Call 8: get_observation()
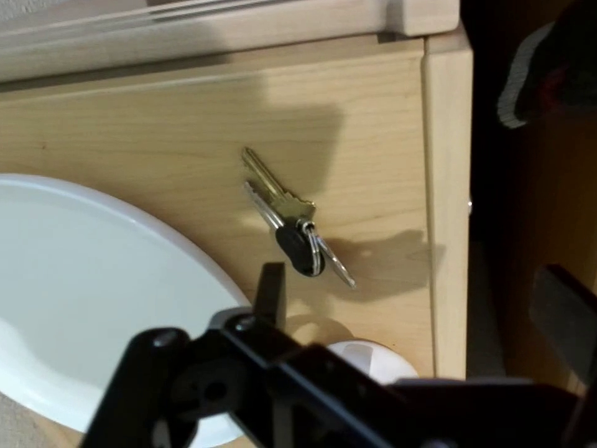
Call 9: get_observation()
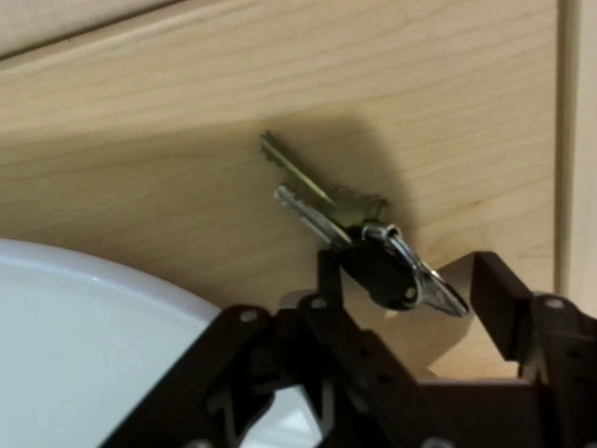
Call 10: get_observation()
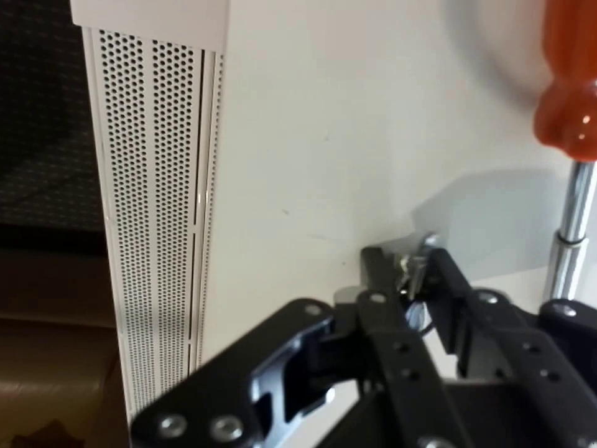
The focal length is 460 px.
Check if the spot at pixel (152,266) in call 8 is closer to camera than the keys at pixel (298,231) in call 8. Nope.
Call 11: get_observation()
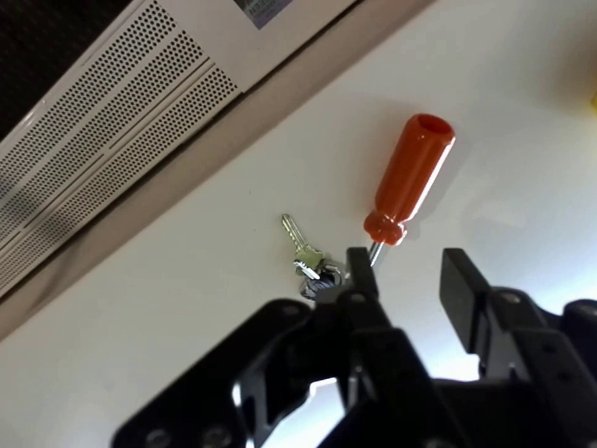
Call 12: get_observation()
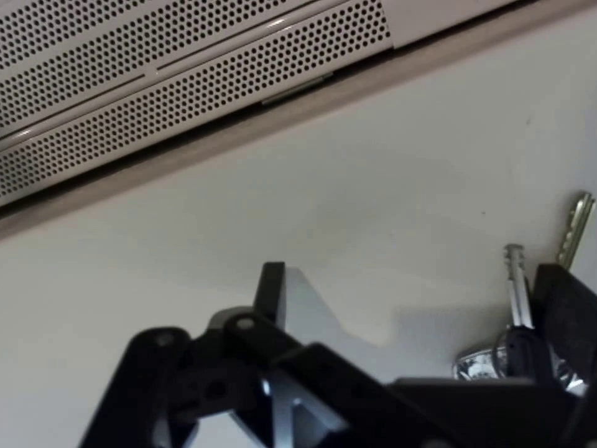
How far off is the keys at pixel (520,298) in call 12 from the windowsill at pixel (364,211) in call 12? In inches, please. The keys at pixel (520,298) in call 12 lies at a distance from the windowsill at pixel (364,211) in call 12 of about 2.7 inches.
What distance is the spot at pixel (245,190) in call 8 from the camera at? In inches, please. The camera's distance to the spot at pixel (245,190) in call 8 comes out to 9.5 inches.
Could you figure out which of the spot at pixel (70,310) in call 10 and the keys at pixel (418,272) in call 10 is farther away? For the spot at pixel (70,310) in call 10 versus the keys at pixel (418,272) in call 10, the deeper object is the spot at pixel (70,310) in call 10.
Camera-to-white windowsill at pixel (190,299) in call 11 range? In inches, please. The white windowsill at pixel (190,299) in call 11 sits 15.0 inches from the camera.
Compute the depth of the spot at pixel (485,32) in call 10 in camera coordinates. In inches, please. From the lens, the spot at pixel (485,32) in call 10 is about 4.7 inches away.
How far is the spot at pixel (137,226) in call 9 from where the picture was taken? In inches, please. The scene depth at the spot at pixel (137,226) in call 9 is 6.5 inches.
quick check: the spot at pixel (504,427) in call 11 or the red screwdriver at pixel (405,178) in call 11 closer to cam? Of the spot at pixel (504,427) in call 11 and the red screwdriver at pixel (405,178) in call 11, the lower depth value goes to the spot at pixel (504,427) in call 11.
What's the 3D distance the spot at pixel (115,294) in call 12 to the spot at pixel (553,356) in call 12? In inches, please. Measured in 3D, the distance from the spot at pixel (115,294) in call 12 to the spot at pixel (553,356) in call 12 is 6.6 inches.
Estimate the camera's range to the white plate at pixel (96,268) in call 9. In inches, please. The white plate at pixel (96,268) in call 9 lies at roughly 6.0 inches from the camera.
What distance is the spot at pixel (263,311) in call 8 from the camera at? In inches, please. Measured from the camera, the spot at pixel (263,311) in call 8 is 4.9 inches away.
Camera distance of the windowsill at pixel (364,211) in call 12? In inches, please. The distance from the camera to the windowsill at pixel (364,211) in call 12 is 6.2 inches.
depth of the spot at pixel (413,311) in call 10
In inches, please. The distance from the camera to the spot at pixel (413,311) in call 10 is 6.8 inches.
